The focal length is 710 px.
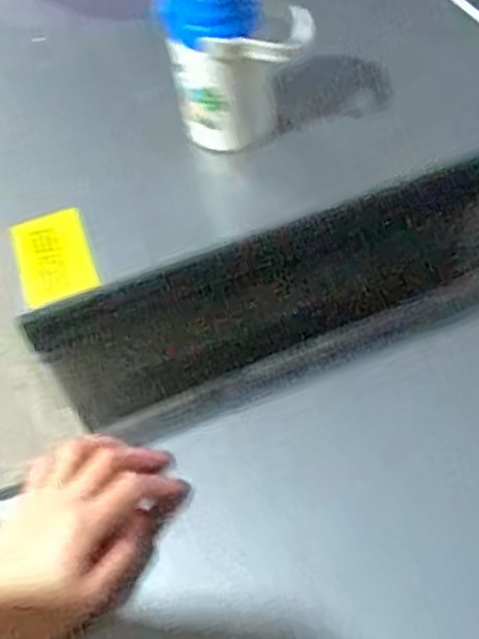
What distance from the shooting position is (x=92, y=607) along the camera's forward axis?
1.441 ft

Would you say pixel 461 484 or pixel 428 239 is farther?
pixel 428 239

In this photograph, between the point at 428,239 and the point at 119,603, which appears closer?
the point at 119,603

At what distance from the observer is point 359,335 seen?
22.15 inches

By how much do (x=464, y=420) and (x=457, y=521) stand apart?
0.080 meters

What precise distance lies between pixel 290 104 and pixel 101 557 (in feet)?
1.839

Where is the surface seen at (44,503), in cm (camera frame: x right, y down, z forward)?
(-12.1, 11.2, 45.9)

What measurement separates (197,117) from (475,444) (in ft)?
1.235

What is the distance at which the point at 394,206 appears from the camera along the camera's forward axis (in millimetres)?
652

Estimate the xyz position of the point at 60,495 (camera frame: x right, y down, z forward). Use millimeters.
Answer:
(-110, 107, 455)

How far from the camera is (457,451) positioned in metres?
0.595

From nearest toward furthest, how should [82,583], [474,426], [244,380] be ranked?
[82,583] → [244,380] → [474,426]

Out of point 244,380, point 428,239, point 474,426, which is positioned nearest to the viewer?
point 244,380

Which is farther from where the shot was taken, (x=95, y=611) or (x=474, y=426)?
(x=474, y=426)

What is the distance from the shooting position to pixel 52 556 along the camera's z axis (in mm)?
431

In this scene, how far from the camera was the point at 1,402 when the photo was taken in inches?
61.52

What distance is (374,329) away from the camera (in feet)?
1.856

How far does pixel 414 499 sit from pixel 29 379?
47.69 inches

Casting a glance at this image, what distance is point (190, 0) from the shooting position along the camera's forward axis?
0.569m

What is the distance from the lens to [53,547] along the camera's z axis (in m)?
0.433

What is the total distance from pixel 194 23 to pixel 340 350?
301mm

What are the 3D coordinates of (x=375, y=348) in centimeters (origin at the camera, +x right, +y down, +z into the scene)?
(10.5, 2.1, 55.8)

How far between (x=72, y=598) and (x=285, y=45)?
1.459ft
